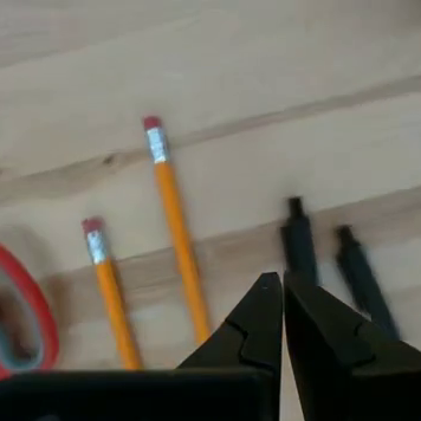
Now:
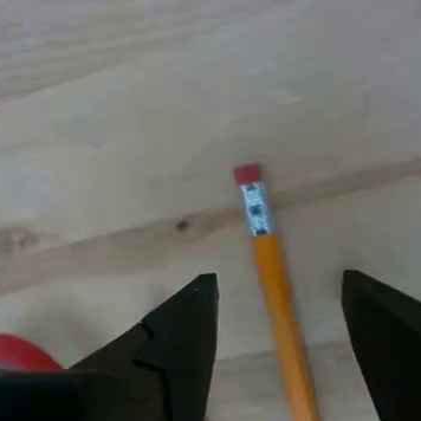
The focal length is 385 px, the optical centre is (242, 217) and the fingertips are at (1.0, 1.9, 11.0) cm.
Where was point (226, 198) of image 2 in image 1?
[137, 141]
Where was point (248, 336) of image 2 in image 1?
[154, 237]
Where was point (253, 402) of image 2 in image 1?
[159, 287]
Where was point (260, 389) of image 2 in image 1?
[163, 276]
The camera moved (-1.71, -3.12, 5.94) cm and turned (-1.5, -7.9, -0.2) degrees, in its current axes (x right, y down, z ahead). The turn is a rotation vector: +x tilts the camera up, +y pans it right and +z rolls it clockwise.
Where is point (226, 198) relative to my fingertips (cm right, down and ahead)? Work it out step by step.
In image 1: (137, 141)
Lens distortion: small
With the camera's turn undone = (137, 141) rotated by (1.5, 7.9, 0.2) degrees = (192, 132)
Shift in y = 132 - 198 = -66 px
Pixels from centre = 132 - 217 = -85 px
Depth = (focal length * move down - pixels from centre * move ahead) / shift = (385 * (-3.12) - (-85) * 5.94) / (-66) = (-1201.2 - (-504.9)) / (-66) = -696.3 / (-66) = 10.5 cm
Right of the camera = (x - centre x) * depth / focal length = (226 - 242) * 10.5 / 385 = -0.4 cm
Down from the camera = (y - centre y) * depth / focal length = (198 - 217) * 10.5 / 385 = -0.5 cm
Offset = (right, down, depth) - fingertips = (-0.4, -0.5, 10.5) - (1.0, 1.9, 11.0) = (-1.4, -2.4, -0.5) cm
If I closed now, would that point be between the fingertips? no
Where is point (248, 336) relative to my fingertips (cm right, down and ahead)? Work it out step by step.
In image 1: (154, 237)
Lens distortion: small
With the camera's turn undone = (154, 237) rotated by (1.5, 7.9, 0.2) degrees = (208, 226)
Shift in y = 226 - 336 = -110 px
Pixels from centre = 226 - 217 = 9 px
Depth = (focal length * move down - pixels from centre * move ahead) / shift = (385 * (-3.12) - 9 * 5.94) / (-110) = (-1201.2 - 53.46) / (-110) = -1254.66 / (-110) = 11.4 cm
Right of the camera = (x - centre x) * depth / focal length = (248 - 242) * 11.4 / 385 = 0.2 cm
Down from the camera = (y - centre y) * depth / focal length = (336 - 217) * 11.4 / 385 = 3.5 cm
Offset = (right, down, depth) - fingertips = (0.2, 3.5, 11.4) - (1.0, 1.9, 11.0) = (-0.8, 1.6, 0.4) cm
If I closed now, would that point be between the fingertips? maybe
